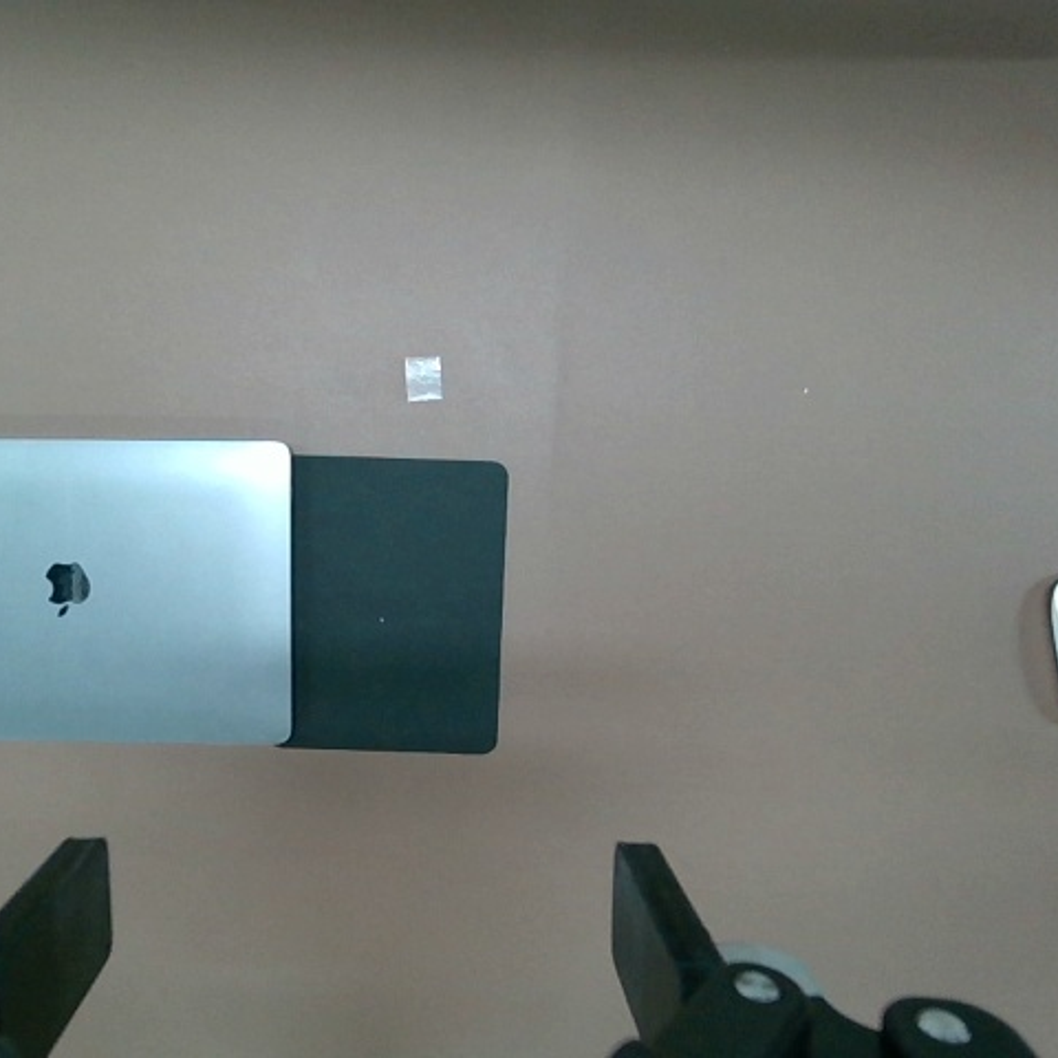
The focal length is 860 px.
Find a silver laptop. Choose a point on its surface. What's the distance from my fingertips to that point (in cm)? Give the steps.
Where the fingertips would meet: at (363, 861), depth ≈ 16.4 cm
Silver laptop: at (60, 589), depth ≈ 58.9 cm
Ahead = object depth - fingertip depth = 58.9 - 16.4 = 42.5 cm
Right of the fingertips ≈ -23.6 cm
Down from the fingertips ≈ -2.7 cm
Distance = sqrt(ahead^2 + right^2 + down^2) = sqrt(42.5^2 + (-23.6)^2 + (-2.7)^2) = 48.7 cm
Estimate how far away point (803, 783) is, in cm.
60.9
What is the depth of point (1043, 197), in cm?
57.7
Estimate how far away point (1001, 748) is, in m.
0.607
